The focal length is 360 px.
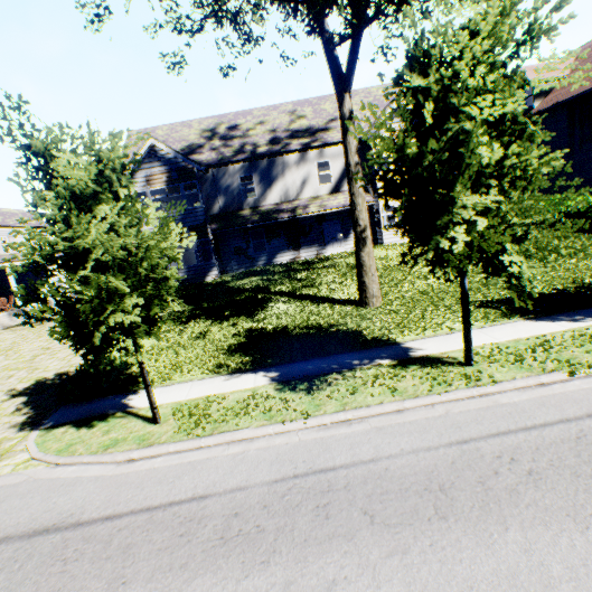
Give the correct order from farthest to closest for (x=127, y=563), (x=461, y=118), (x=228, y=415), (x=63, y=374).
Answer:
(x=63, y=374) > (x=228, y=415) > (x=461, y=118) > (x=127, y=563)

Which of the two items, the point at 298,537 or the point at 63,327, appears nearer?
the point at 298,537

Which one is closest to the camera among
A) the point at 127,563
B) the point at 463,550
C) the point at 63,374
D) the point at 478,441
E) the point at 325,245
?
the point at 463,550

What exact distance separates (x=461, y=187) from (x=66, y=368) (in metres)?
13.4

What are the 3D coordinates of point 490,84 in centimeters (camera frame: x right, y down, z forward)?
(330, -359, 636)

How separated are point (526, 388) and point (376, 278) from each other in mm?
6978

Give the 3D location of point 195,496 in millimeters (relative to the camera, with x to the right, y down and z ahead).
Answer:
(-1576, 3125, 5430)

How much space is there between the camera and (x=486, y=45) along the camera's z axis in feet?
19.6

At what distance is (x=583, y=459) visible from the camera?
503cm

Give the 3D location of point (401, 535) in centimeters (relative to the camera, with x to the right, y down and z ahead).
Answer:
(124, 285, 424)

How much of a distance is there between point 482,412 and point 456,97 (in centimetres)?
542

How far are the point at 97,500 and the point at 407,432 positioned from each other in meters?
5.32

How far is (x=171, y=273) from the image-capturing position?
727cm

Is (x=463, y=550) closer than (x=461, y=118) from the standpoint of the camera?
Yes

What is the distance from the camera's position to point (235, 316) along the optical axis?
1455cm

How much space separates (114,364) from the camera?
37.7 feet

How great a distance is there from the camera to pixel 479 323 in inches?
424

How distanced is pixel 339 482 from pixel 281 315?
29.9 ft

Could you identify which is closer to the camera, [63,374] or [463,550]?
[463,550]

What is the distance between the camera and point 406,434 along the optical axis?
6173mm

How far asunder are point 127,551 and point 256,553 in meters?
1.81

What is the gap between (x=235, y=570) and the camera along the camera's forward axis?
409 centimetres

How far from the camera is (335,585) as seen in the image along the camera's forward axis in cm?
375
